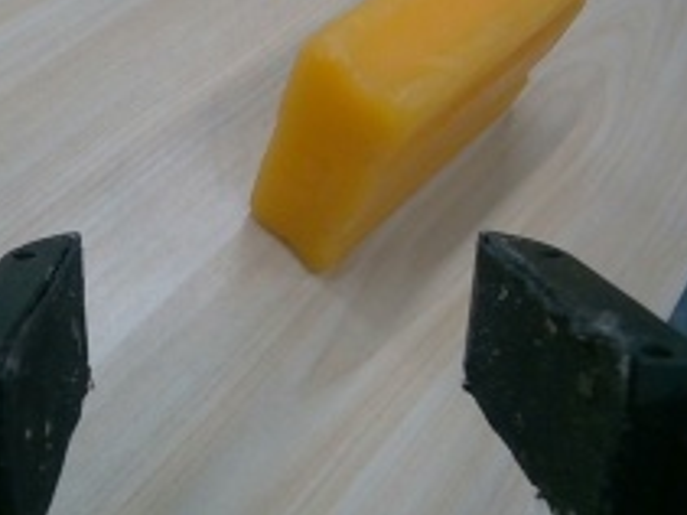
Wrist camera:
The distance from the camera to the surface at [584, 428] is 8.1 cm.
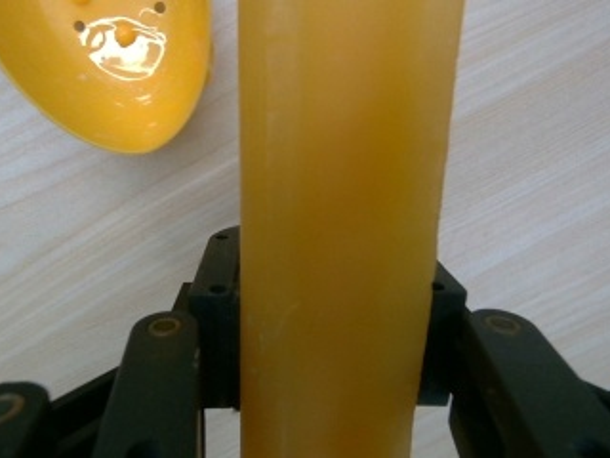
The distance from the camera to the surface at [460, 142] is 21.8 cm.
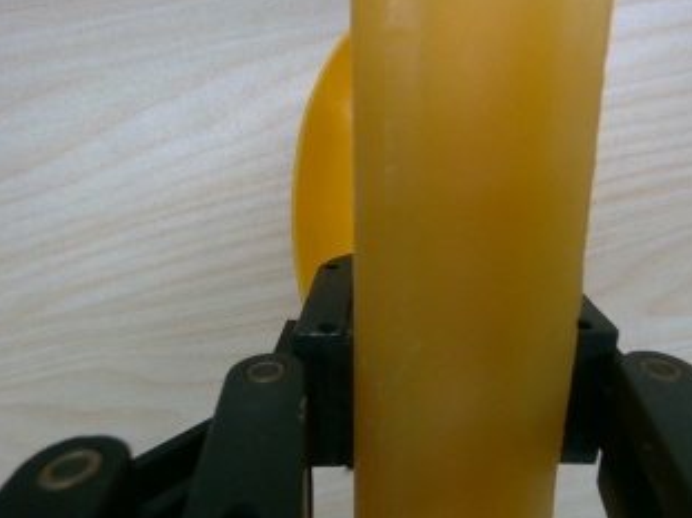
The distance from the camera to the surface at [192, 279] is 20.2 cm.
